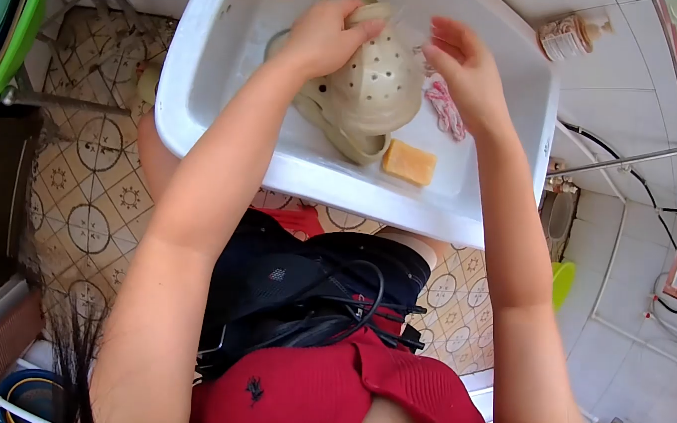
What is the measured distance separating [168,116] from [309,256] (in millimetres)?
305

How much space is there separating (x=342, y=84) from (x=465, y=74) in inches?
5.79

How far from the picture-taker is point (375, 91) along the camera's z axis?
1.014 feet

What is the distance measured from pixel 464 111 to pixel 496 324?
0.24m

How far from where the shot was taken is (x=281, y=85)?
0.25m

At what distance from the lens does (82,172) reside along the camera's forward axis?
0.74m

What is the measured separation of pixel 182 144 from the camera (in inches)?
10.40

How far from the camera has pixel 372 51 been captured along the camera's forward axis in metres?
0.30

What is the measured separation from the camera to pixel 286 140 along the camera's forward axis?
1.630 feet

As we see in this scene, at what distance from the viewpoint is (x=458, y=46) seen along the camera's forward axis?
0.29m

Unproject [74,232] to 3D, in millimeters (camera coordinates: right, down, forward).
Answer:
(-912, 92, 763)

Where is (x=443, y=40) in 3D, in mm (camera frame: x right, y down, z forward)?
(128, -196, 302)

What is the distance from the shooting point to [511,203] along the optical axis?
26.3 centimetres

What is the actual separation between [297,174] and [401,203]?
0.14 meters

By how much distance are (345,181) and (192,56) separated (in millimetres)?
214

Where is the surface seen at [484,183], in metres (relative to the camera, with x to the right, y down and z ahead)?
(0.155, -0.027, 0.293)

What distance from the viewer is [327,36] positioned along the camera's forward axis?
0.26m

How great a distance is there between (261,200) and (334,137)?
1.912ft
